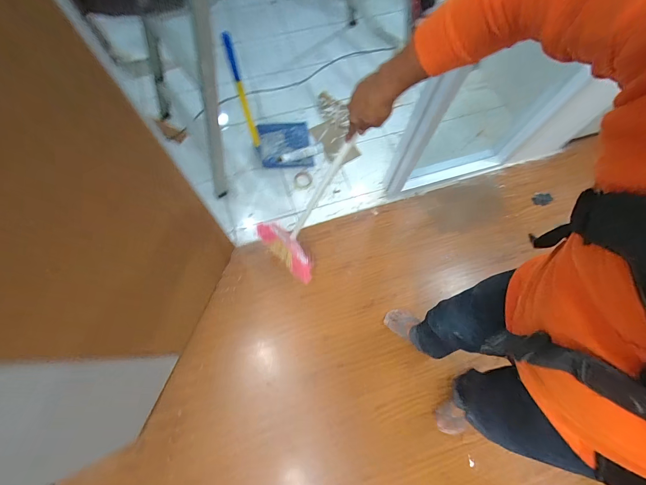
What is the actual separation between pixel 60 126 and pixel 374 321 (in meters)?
1.161

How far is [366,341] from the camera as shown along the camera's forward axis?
4.081ft

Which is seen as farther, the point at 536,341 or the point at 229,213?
the point at 229,213

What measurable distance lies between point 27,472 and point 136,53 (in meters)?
1.827

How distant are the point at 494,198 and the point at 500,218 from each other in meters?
0.107

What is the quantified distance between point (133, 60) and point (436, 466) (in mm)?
2310

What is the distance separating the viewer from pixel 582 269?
0.266 m

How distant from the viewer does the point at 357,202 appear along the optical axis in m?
1.480

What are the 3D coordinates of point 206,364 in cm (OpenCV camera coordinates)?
(-46.6, 48.6, 117.3)

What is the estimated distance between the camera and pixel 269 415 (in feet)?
3.789

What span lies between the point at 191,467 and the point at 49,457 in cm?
50.9

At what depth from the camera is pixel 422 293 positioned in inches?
51.32

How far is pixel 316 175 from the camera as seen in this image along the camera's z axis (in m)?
1.497

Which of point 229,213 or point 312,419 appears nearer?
point 312,419

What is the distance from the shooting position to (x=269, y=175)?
1.508 meters

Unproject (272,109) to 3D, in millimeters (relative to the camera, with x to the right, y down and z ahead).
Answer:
(-310, -808, 1791)

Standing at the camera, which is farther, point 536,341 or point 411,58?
point 411,58

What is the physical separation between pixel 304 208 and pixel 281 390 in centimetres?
81.1

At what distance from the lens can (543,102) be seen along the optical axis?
4.181 feet

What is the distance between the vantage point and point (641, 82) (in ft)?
0.626

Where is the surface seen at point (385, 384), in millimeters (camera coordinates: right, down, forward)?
(258, 581, 1203)

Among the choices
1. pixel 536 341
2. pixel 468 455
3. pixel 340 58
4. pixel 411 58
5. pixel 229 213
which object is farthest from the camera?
pixel 340 58

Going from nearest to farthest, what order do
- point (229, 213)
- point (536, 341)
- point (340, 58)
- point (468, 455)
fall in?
point (536, 341), point (468, 455), point (229, 213), point (340, 58)
